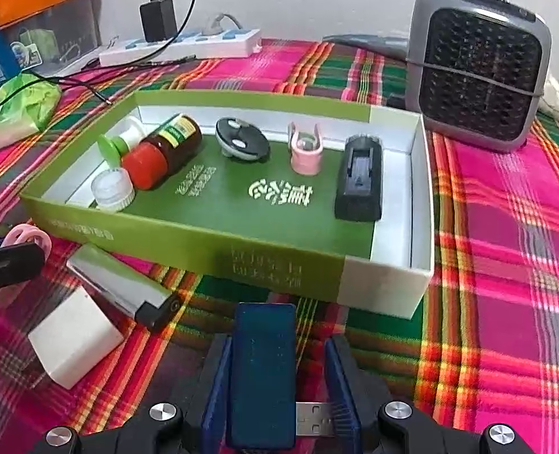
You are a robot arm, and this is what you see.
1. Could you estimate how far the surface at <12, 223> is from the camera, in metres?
0.21
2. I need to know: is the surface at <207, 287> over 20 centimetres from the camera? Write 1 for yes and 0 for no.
0
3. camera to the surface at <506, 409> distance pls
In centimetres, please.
12
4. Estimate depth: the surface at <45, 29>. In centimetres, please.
46
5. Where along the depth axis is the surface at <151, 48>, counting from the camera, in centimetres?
44
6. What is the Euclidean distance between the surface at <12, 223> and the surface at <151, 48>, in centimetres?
34
